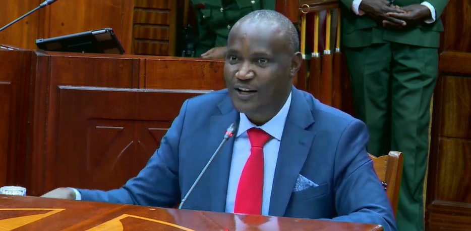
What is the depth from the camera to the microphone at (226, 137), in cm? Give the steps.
Edge pixels: (235, 123), (181, 208)
Actual size parallel to the image plane ≈ 28.0 cm
Size in the image = √((235 - 181)² + (208 - 123)²) = 101 px
Focal length ≈ 1630 px
Distance from the camera = focal length × actual size / size in the image = 1630 × 28.0 / 101 = 451.9 cm
